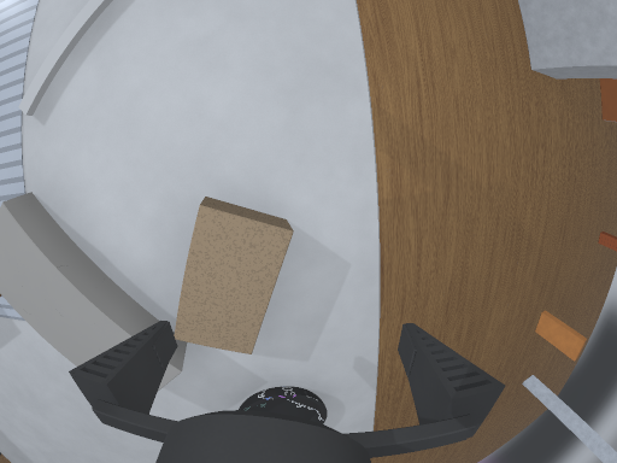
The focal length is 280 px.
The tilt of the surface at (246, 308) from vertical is 90 deg.
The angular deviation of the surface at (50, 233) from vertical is 0 deg.
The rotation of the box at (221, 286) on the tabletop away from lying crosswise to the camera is 70 deg.
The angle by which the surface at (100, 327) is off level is 0 deg.
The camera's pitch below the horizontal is 68 deg.
